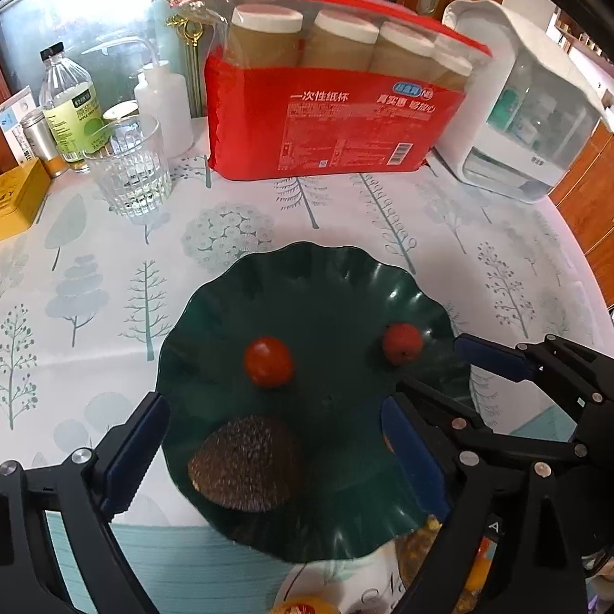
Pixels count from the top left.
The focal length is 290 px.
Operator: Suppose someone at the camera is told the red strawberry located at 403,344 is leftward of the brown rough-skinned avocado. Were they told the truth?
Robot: no
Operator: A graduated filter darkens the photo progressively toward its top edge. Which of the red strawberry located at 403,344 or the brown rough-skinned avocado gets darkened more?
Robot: the red strawberry
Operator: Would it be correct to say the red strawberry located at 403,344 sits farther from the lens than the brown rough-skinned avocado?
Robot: yes
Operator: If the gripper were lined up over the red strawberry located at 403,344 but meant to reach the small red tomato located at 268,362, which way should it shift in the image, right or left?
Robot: left
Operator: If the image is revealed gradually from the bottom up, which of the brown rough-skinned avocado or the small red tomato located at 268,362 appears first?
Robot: the brown rough-skinned avocado
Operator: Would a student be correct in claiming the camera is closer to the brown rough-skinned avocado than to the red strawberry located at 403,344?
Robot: yes
